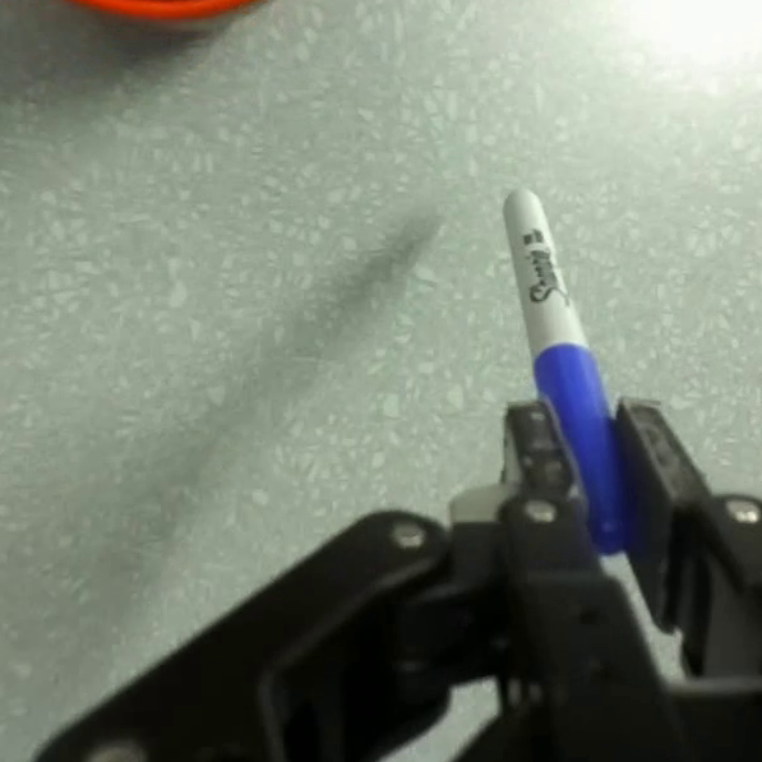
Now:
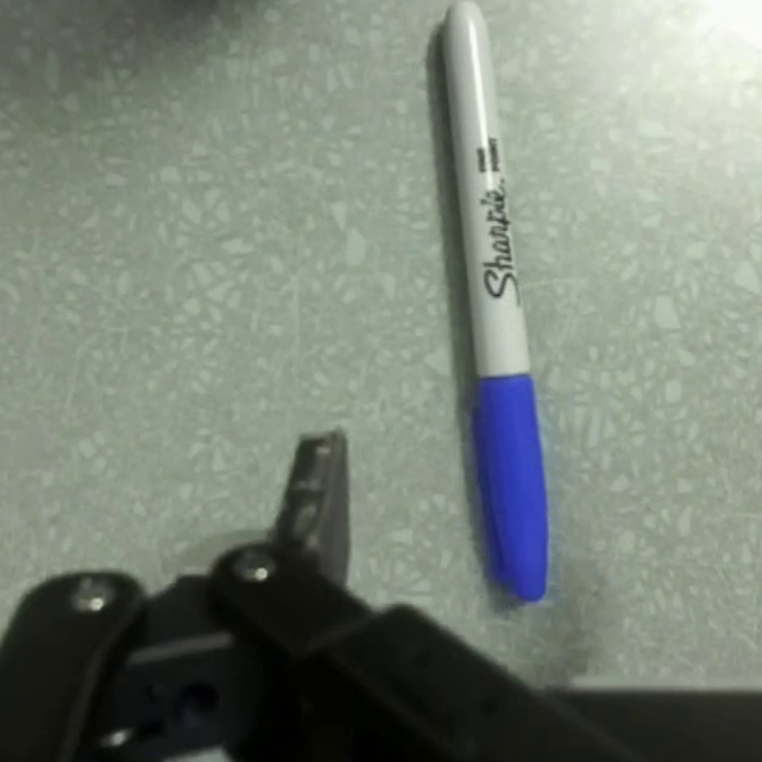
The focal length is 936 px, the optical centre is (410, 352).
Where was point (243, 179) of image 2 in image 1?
[106, 218]
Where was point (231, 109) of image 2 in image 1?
[111, 161]
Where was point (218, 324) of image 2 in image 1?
[56, 322]
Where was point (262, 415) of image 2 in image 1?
[72, 397]
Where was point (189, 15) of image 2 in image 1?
[97, 77]
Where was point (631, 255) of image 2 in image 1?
[381, 359]
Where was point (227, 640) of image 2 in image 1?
on the gripper
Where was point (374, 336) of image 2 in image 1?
[174, 363]
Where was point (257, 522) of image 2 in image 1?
[47, 472]
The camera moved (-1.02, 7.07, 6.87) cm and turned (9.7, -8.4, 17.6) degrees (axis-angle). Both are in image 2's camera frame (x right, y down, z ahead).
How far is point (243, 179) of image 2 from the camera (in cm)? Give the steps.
Same point in image 1: (106, 218)
Lens distortion: small
Corrected for the turn = (106, 218) rotated by (-9.7, 8.4, -17.6) degrees = (249, 451)
Parallax in y = 451 - 179 = 272 px
Pixels from centre = 451 - 352 = 99 px
Depth = (focal length * move down - pixels from centre * move ahead) / parallax = (936 * 7.07 - 99 * 6.87) / 272 = (6617.52 - 680.13) / 272 = 5937.39 / 272 = 21.8 cm
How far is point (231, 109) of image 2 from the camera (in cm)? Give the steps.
Same point in image 1: (111, 161)
Lens distortion: small
Corrected for the turn = (111, 161) rotated by (-9.7, 8.4, -17.6) degrees = (240, 397)
Parallax in y = 397 - 109 = 288 px
Pixels from centre = 397 - 352 = 45 px
Depth = (focal length * move down - pixels from centre * move ahead) / parallax = (936 * 7.07 - 45 * 6.87) / 288 = (6617.52 - 309.15) / 288 = 6308.37 / 288 = 21.9 cm
